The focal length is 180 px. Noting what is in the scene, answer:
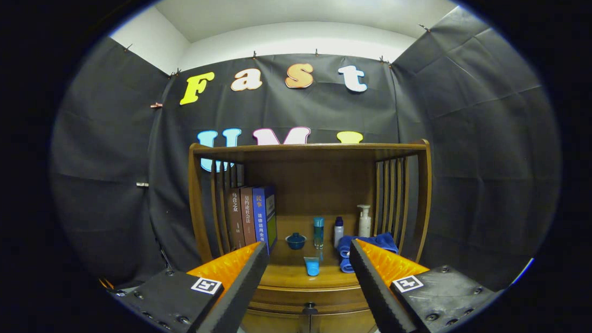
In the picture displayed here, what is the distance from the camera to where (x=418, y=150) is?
1.086 feet

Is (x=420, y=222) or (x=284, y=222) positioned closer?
(x=420, y=222)

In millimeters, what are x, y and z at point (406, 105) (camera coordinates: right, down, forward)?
(741, -484, 960)

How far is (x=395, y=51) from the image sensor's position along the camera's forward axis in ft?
3.521

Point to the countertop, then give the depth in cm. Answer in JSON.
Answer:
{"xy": [288, 275], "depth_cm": 39.4}

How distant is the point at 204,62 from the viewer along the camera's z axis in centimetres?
114.2

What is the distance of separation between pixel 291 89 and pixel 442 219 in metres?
1.277

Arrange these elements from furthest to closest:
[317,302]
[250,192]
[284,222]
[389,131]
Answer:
[389,131], [284,222], [250,192], [317,302]

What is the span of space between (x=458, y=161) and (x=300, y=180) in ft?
2.674

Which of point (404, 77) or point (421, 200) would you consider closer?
point (421, 200)

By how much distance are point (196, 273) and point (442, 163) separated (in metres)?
1.091

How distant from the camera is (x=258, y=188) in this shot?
53.1 centimetres

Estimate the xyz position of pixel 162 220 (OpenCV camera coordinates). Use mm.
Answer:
(-1002, 441, 959)

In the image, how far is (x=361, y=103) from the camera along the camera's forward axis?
3.293 ft

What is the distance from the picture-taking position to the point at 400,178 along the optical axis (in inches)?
18.04

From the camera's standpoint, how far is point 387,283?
64 mm

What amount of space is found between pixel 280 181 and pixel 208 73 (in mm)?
1175

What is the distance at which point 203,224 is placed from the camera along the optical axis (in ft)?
1.201
